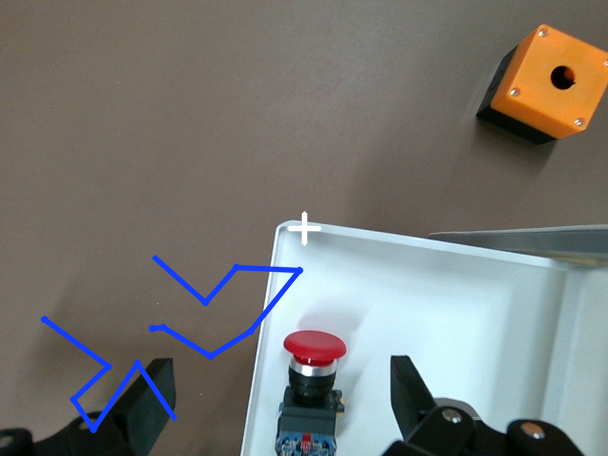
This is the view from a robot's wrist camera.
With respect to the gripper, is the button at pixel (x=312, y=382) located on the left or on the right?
right

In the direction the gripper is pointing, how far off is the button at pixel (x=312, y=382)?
49 millimetres

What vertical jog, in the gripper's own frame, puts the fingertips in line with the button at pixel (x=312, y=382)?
down by 36 millimetres

